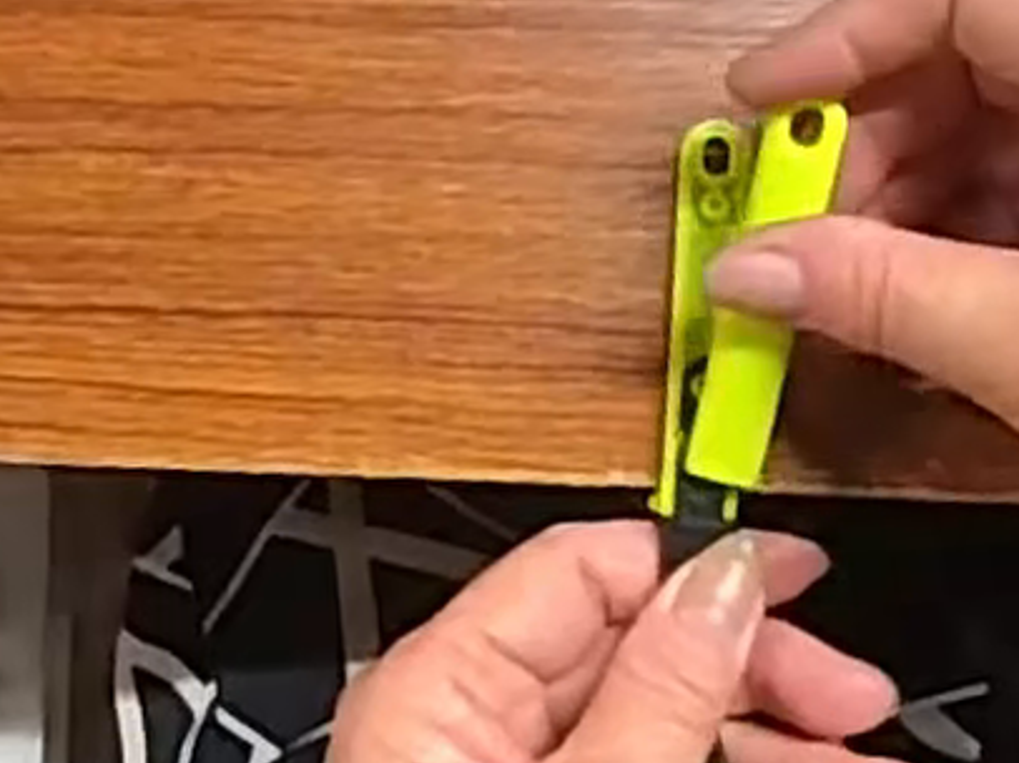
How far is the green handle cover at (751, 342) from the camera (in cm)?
32.2
